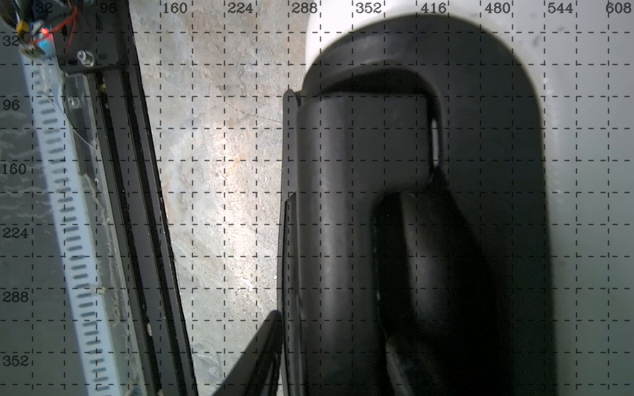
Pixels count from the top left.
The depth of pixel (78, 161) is 26.5 centimetres.
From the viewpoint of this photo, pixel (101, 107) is 26.5 centimetres away.
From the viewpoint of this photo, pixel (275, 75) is 26.9 centimetres away.
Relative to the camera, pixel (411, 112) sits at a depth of 6.2 centimetres.
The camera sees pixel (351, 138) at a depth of 6.1 centimetres.
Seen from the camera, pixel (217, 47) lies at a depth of 26.8 centimetres.
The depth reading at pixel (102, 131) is 26.6 centimetres.
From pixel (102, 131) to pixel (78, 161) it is 4.4 centimetres.
